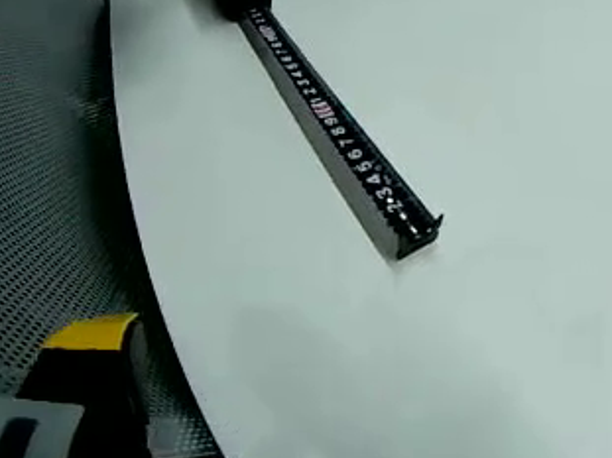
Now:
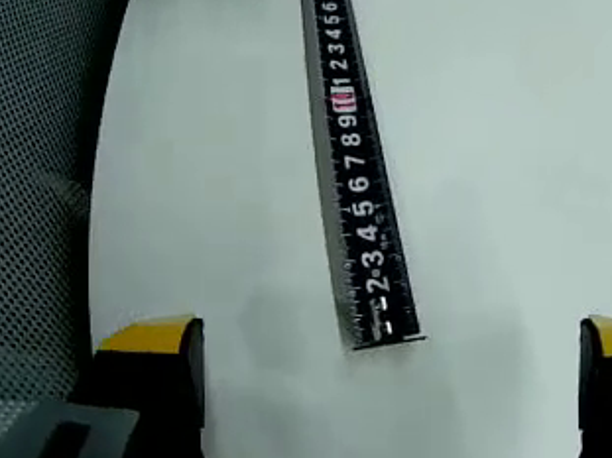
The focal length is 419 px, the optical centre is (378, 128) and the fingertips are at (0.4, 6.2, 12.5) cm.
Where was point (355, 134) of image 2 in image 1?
[357, 152]
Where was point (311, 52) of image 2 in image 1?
[291, 97]
